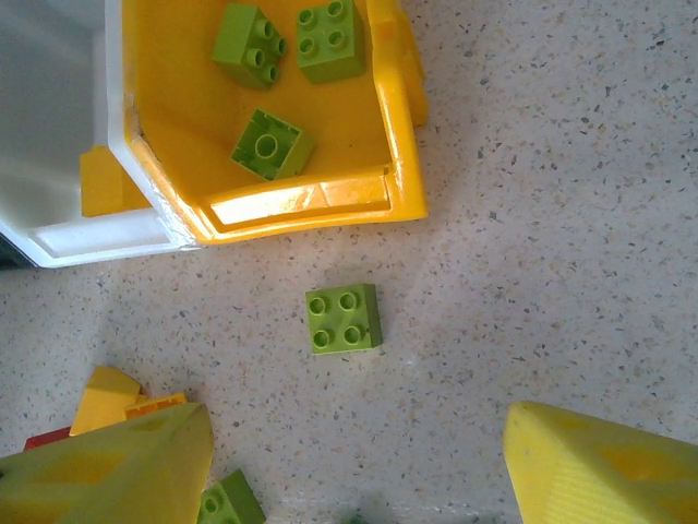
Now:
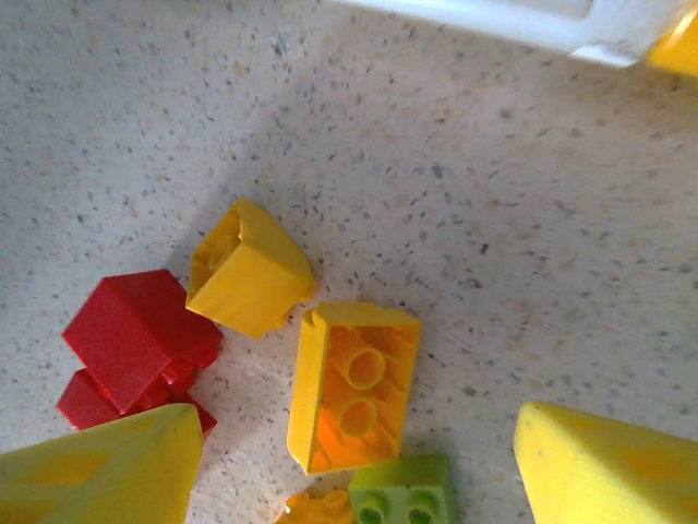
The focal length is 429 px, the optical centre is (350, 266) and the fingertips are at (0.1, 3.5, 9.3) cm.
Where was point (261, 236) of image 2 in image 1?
[100, 381]
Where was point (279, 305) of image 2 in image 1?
[122, 415]
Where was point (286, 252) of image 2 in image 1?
[122, 385]
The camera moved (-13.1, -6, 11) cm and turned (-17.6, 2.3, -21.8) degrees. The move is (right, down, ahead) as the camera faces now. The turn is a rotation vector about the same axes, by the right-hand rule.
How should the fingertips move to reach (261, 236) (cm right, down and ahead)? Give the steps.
In image 1: (100, 381)
Lens distortion: small
Without the rotation = (100, 381) rotated by (17.6, -2.3, 21.8) degrees = (76, 145)
Shift in x = 76 − 261 = -185 px
Pixels from centre = 76 − 350 = -274 px
Depth = (focal length × move right − pixels from centre × move ahead) / shift = (429 × (-13.1) − (-274) × 11) / (-185) = (-5619.9 − (-3014)) / (-185) = -2605.9 / (-185) = 14.1 cm
Right of the camera = (x − centre x) × depth / focal length = (261 − 350) × 14.1 / 429 = -2.9 cm
Down from the camera = (y − centre y) × depth / focal length = (236 − 266) × 14.1 / 429 = -1.0 cm
Offset = (right, down, depth) − fingertips = (-2.9, -1.0, 14.1) − (0.1, 3.5, 9.3) = (-3.0, -4.5, 4.8) cm
Is that point where the fingertips would close? no
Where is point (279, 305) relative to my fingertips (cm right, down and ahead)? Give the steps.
In image 1: (122, 415)
Lens distortion: small
Without the rotation = (122, 415) rotated by (17.6, -2.3, 21.8) degrees = (92, 186)
Shift in x = 92 − 279 = -187 px
Pixels from centre = 92 − 350 = -258 px
Depth = (focal length × move right − pixels from centre × move ahead) / shift = (429 × (-13.1) − (-258) × 11) / (-187) = (-5619.9 − (-2838)) / (-187) = -2781.9 / (-187) = 14.9 cm
Right of the camera = (x − centre x) × depth / focal length = (279 − 350) × 14.9 / 429 = -2.5 cm
Down from the camera = (y − centre y) × depth / focal length = (305 − 266) × 14.9 / 429 = 1.4 cm
Offset = (right, down, depth) − fingertips = (-2.5, 1.4, 14.9) − (0.1, 3.5, 9.3) = (-2.6, -2.1, 5.6) cm
Is that point where the fingertips would close? no
